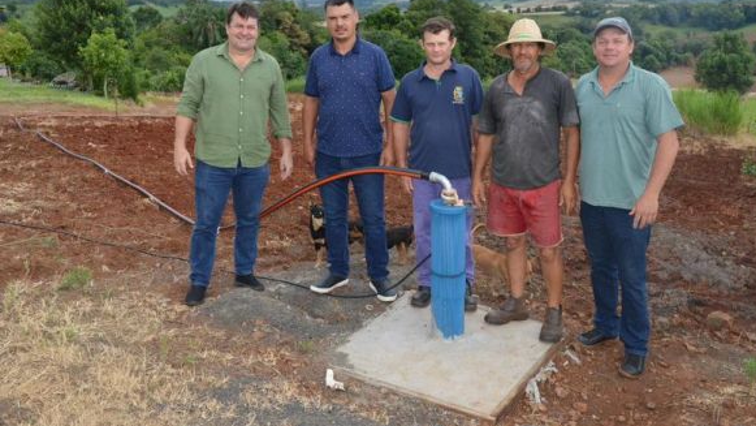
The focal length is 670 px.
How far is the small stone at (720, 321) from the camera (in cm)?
512.1
